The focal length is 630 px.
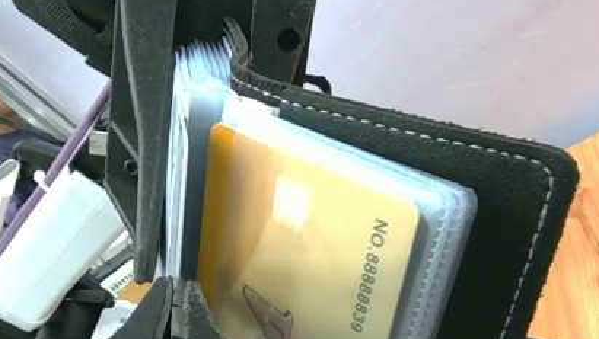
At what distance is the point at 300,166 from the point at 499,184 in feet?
0.118

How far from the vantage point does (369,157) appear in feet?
0.404

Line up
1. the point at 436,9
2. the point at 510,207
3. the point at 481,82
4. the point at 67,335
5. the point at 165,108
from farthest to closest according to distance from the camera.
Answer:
the point at 481,82, the point at 436,9, the point at 67,335, the point at 165,108, the point at 510,207

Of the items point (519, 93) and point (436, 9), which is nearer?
point (436, 9)

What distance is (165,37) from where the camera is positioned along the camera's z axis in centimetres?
19.6

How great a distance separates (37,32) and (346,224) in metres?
0.653

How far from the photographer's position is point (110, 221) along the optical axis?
374mm

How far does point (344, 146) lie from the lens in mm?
127

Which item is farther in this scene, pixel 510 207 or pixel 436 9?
pixel 436 9

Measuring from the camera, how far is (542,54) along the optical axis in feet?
2.174

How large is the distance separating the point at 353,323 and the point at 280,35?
0.116 meters

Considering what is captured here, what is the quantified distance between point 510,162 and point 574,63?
0.604 metres

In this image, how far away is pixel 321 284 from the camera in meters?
0.126

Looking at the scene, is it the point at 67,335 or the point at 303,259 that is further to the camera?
the point at 67,335

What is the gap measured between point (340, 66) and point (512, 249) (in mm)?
582

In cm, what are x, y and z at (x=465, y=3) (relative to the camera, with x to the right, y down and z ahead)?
(15.4, -15.7, 63.9)

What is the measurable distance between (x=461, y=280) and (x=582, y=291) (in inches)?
19.11

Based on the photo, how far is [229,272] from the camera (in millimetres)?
143

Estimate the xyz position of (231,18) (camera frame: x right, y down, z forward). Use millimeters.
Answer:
(-24, -51, 215)

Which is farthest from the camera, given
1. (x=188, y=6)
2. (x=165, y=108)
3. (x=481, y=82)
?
(x=481, y=82)

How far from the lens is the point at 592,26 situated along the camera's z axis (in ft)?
2.114

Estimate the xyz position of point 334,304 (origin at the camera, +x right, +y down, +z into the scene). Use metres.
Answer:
(0.007, 0.027, 0.125)

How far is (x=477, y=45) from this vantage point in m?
0.663
